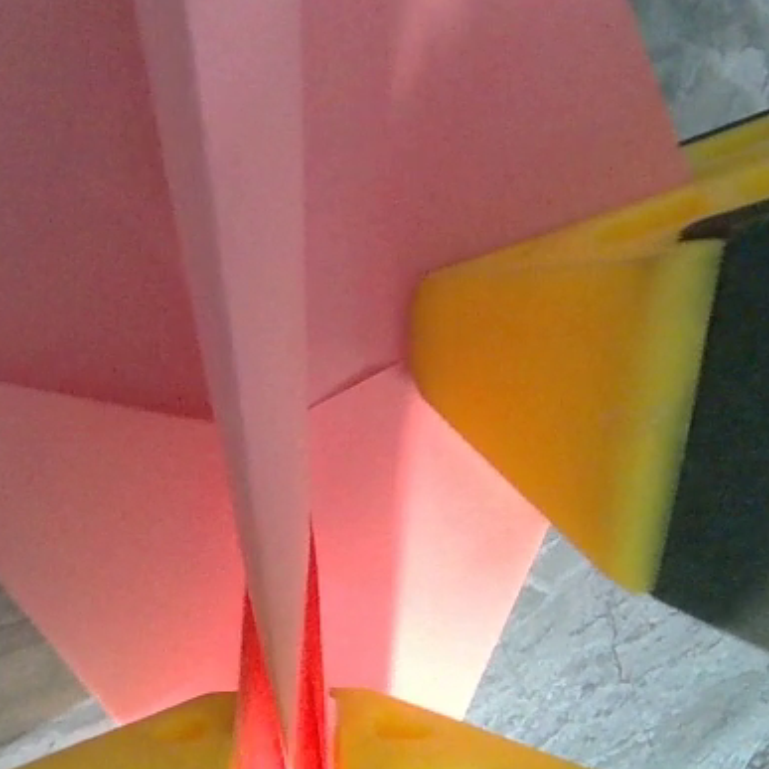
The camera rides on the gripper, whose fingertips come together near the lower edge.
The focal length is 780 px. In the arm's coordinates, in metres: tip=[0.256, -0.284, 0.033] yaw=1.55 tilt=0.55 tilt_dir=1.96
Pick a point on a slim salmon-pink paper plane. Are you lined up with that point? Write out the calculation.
Slim salmon-pink paper plane: at (138, 203)
Going straight down, the gripper lands at: (285, 731)
Error right in the image ≈ -0.011 m
Error up in the image ≈ 0.061 m
Image right, in the arm's axes = (cos(yaw), sin(yaw)) = (cos(1.55), sin(1.55)) = (0.021, 1.000)
Image up, in the arm's axes = (-sin(yaw), cos(yaw)) = (-1.000, 0.021)
Move = error right × image right + error up × image up = -0.011 × (0.021, 1.000) + 0.061 × (-1.000, 0.021) = (-0.061, -0.010) m
Goal = tip + move = (0.256, -0.284) + (-0.061, -0.010) = (0.195, -0.294) m
Distance to move = √((-0.061)² + (-0.010)²) = 0.062 m
Lined up (within 0.02 m)? 0.062 ≥ 0.02, so no
